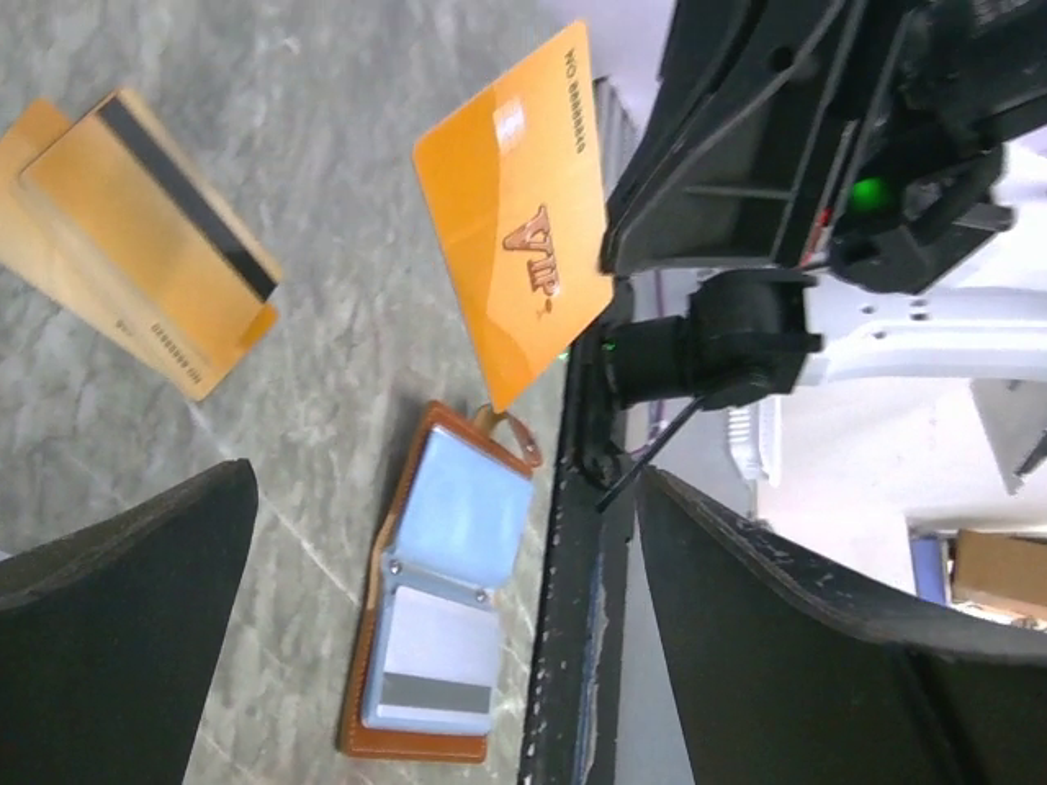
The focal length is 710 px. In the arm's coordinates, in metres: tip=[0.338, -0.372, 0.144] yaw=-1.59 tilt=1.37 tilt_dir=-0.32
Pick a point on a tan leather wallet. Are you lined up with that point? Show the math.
Tan leather wallet: at (390, 744)
Where the gripper would land if it went straight down: (116, 523)
Offset right in the picture ≈ 0.135 m
Offset up in the picture ≈ -0.077 m
Picture right, in the arm's axes = (cos(yaw), sin(yaw)) = (cos(-1.59), sin(-1.59)) = (-0.019, -1.000)
Picture up, in the arm's axes = (-sin(yaw), cos(yaw)) = (1.000, -0.019)
Move = offset right * picture right + offset up * picture up = 0.135 * (-0.019, -1.000) + (-0.077) * (1.000, -0.019) = (-0.080, -0.134) m
Goal = tip + move = (0.338, -0.372) + (-0.080, -0.134) = (0.258, -0.506) m
Distance to move = sqrt((-0.080)^2 + (-0.134)^2) = 0.156 m
Lined up (within 0.02 m)? 0.156 >= 0.02, so no
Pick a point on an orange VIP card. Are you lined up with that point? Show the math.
Orange VIP card: at (506, 159)
Where the gripper would land if it went straight down: (116, 523)
Offset right in the picture ≈ -0.009 m (measured in the arm's xy plane; from this camera angle, the point appears right of the landing spot)
Offset up in the picture ≈ 0.066 m
Picture right, in the arm's axes = (cos(yaw), sin(yaw)) = (cos(-1.59), sin(-1.59)) = (-0.019, -1.000)
Picture up, in the arm's axes = (-sin(yaw), cos(yaw)) = (1.000, -0.019)
Move = offset right * picture right + offset up * picture up = -0.009 * (-0.019, -1.000) + 0.066 * (1.000, -0.019) = (0.066, 0.008) m
Goal = tip + move = (0.338, -0.372) + (0.066, 0.008) = (0.404, -0.364) m
Distance to move = sqrt(0.066^2 + 0.008^2) = 0.066 m
Lined up (within 0.02 m)? 0.066 >= 0.02, so no
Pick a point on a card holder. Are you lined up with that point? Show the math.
Card holder: at (424, 674)
Where the gripper would land if it went straight down: (116, 523)
Offset right in the picture ≈ 0.148 m
Offset up in the picture ≈ -0.050 m
Picture right, in the arm's axes = (cos(yaw), sin(yaw)) = (cos(-1.59), sin(-1.59)) = (-0.019, -1.000)
Picture up, in the arm's axes = (-sin(yaw), cos(yaw)) = (1.000, -0.019)
Move = offset right * picture right + offset up * picture up = 0.148 * (-0.019, -1.000) + (-0.050) * (1.000, -0.019) = (-0.053, -0.147) m
Goal = tip + move = (0.338, -0.372) + (-0.053, -0.147) = (0.285, -0.519) m
Distance to move = sqrt((-0.053)^2 + (-0.147)^2) = 0.156 m
Lined up (within 0.02 m)? 0.156 >= 0.02, so no
